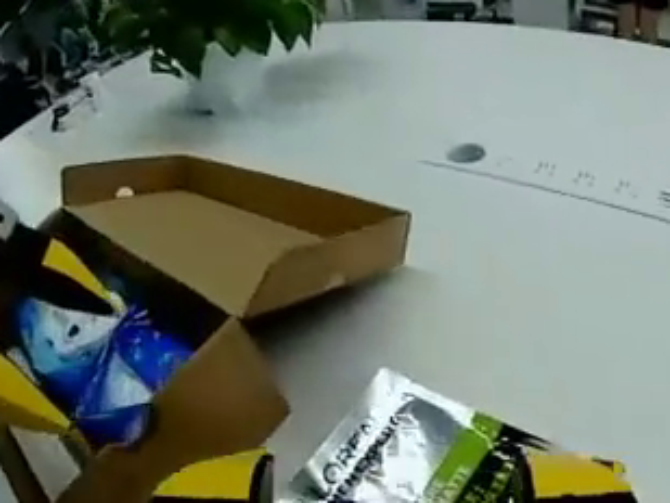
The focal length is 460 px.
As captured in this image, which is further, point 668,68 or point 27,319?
point 668,68

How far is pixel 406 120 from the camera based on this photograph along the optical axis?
1.830 feet

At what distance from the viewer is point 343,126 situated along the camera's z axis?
58.3 centimetres

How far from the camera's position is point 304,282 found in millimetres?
245

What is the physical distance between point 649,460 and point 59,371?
401 millimetres

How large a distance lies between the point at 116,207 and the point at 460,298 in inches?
12.75

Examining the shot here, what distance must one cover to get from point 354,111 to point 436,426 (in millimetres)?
474

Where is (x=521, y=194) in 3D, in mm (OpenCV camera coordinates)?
(169, -53, 391)

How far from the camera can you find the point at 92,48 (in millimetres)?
5283

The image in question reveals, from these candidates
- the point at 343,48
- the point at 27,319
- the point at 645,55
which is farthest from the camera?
the point at 343,48

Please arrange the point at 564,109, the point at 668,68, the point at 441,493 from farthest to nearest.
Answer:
1. the point at 668,68
2. the point at 564,109
3. the point at 441,493

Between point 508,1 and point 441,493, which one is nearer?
point 441,493

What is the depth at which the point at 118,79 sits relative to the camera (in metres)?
1.390

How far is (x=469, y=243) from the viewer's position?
35.5 centimetres

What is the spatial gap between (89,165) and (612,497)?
1.574 ft

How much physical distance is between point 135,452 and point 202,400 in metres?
0.044

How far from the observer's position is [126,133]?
0.819m

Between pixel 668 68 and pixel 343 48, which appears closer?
pixel 668 68

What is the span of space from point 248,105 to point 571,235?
58.2 cm

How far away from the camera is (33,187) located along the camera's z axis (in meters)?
0.755

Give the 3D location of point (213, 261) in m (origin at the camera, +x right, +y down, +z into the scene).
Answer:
(-0.080, 0.006, 0.294)

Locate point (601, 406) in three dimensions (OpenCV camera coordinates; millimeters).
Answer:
(152, 91, 221)

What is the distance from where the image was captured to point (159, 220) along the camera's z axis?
0.376 metres
